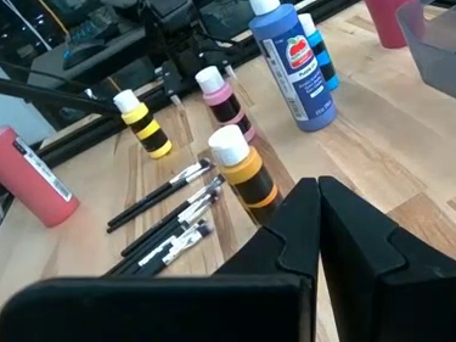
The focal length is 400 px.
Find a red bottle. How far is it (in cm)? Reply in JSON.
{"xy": [0, 149], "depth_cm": 45.7}
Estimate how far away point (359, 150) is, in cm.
39.0
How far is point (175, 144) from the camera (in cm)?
56.9
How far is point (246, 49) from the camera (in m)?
0.736
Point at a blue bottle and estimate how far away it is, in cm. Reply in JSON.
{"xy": [275, 26], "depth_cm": 38.4}
